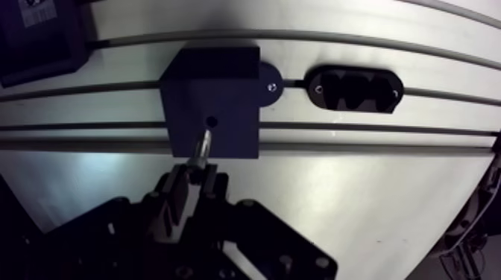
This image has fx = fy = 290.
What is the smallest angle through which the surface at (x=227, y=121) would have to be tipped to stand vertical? 88°.
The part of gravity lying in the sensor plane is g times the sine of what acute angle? 35°.
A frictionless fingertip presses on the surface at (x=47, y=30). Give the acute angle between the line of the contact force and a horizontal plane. 86°.
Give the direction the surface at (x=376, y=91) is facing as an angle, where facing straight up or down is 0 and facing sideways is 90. 69°.
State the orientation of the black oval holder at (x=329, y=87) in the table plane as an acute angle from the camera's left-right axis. 11°.
